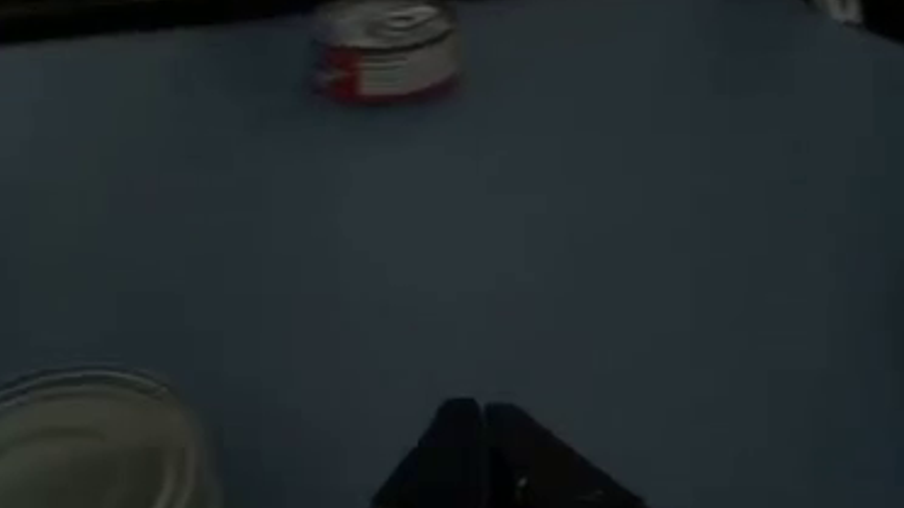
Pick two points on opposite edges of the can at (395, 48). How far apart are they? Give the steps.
Real size ≈ 7.5 cm
Edge pixels: (317, 48), (458, 48)
Apparent size = 458 − 317 = 141 px
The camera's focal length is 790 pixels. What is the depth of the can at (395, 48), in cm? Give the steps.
Distance from the camera = focal length × real size / apparent size = 790 × 7.5 / 141 = 42.0 cm
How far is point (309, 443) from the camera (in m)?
0.237
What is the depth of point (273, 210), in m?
0.339
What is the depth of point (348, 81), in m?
0.411
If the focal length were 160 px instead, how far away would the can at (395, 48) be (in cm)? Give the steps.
Distance from the camera = focal length × real size / apparent size = 160 × 7.5 / 141 = 8.5 cm
